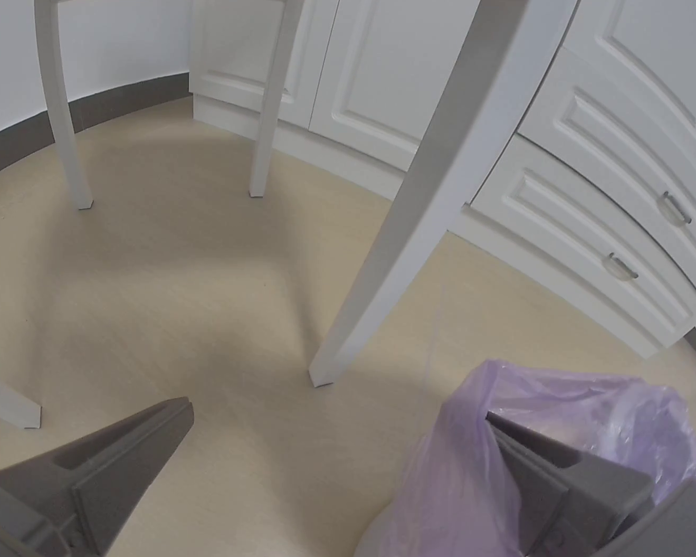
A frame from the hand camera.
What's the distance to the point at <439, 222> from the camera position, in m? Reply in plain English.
In this image, the depth of the point at <439, 222> is roughly 0.139 meters.
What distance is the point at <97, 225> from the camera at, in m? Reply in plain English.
The camera is separated from the point at <97, 225> by 0.331 meters.
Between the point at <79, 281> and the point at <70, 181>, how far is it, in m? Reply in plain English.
The point at <70, 181> and the point at <79, 281> are 0.190 meters apart.
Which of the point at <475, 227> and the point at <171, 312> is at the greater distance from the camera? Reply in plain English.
Out of the point at <475, 227> and the point at <171, 312>, the one further from the camera is the point at <475, 227>.
